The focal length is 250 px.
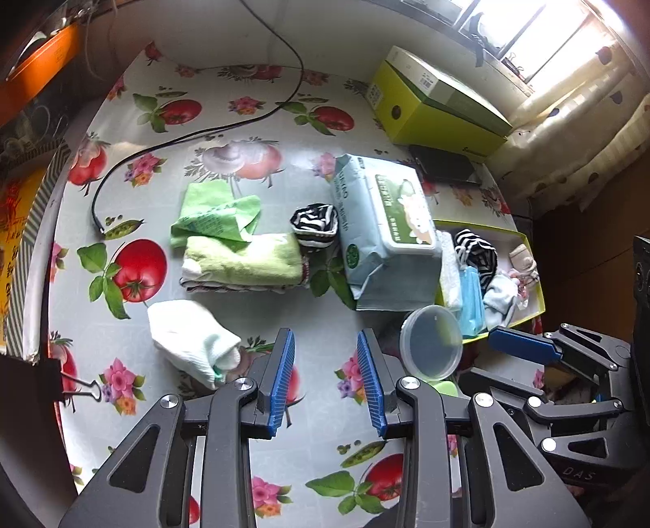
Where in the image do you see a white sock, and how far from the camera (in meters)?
[187, 337], 0.162 meters

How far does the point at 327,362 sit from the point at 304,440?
0.275 feet

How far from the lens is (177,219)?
9.14 inches

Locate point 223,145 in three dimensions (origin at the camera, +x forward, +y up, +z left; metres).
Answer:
(0.277, 0.166, 0.130)

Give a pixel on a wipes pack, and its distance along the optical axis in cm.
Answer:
[389, 227], 21.8 cm

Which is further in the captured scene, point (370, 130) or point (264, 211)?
point (370, 130)

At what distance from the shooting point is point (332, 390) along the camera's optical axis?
0.224 m

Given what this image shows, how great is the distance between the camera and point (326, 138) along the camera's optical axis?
32.9 cm

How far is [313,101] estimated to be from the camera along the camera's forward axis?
0.354 metres

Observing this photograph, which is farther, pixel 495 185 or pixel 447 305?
pixel 495 185

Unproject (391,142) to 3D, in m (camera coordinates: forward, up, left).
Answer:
(0.368, 0.219, -0.115)

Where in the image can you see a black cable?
(204, 131)

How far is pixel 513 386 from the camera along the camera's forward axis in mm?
92

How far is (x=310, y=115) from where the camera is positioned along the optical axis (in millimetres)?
340

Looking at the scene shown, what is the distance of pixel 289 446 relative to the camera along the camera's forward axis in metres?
0.195

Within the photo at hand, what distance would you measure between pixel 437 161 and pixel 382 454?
448 millimetres

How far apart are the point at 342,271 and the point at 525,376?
1.264ft

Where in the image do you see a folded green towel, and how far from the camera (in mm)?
(243, 260), 199 mm

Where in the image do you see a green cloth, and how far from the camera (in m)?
(215, 215), 0.209 m

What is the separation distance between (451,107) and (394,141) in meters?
0.117

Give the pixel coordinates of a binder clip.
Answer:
[77, 385]

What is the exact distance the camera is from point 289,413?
0.206 m

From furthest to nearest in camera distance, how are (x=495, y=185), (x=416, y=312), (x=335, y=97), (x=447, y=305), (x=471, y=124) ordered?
(x=495, y=185)
(x=335, y=97)
(x=471, y=124)
(x=447, y=305)
(x=416, y=312)
